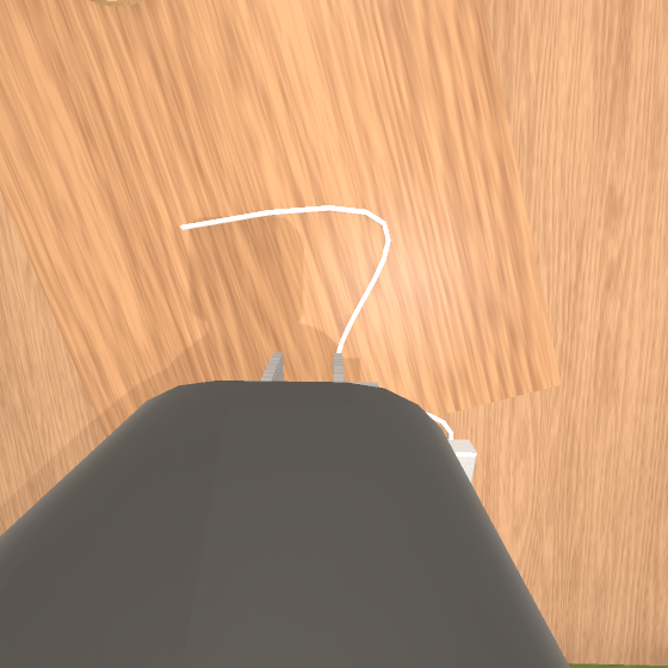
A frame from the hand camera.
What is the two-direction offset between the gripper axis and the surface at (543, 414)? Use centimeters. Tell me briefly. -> Move the gripper 15.1 centimeters to the right and 6.0 centimeters down.
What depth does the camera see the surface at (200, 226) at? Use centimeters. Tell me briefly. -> The camera is 20.3 centimeters from the surface at (200, 226).
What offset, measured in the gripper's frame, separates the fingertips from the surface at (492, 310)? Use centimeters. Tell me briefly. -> About 11.1 centimeters to the right, 0.8 centimeters up and 7.1 centimeters forward.
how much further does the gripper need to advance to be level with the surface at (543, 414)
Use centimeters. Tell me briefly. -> Approx. 6.1 centimeters.
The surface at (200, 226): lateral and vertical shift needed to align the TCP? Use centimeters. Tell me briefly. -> Correction is 7.3 centimeters to the left and 5.9 centimeters up.
